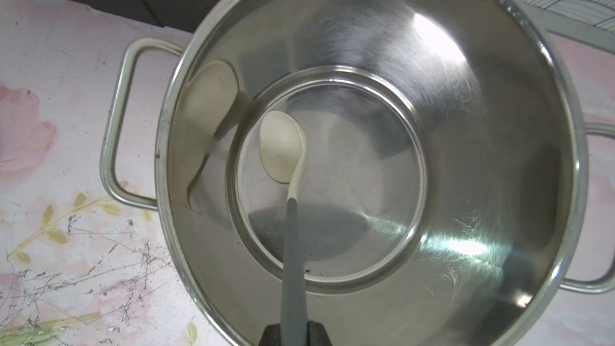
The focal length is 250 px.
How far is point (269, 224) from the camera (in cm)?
32.0
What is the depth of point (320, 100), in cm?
32.0
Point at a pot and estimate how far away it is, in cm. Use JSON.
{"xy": [416, 74], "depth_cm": 25.5}
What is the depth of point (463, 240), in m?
0.24
